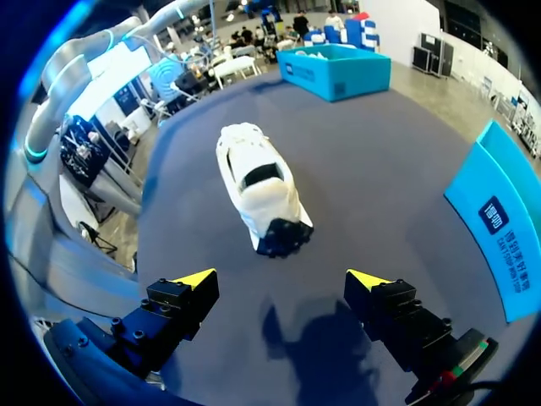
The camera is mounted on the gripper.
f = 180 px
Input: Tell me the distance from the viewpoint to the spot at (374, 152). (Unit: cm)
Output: 33 centimetres
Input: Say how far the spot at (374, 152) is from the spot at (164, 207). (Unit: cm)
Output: 49 centimetres
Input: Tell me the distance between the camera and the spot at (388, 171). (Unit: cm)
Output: 30 centimetres
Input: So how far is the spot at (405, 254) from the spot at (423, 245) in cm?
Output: 4 centimetres
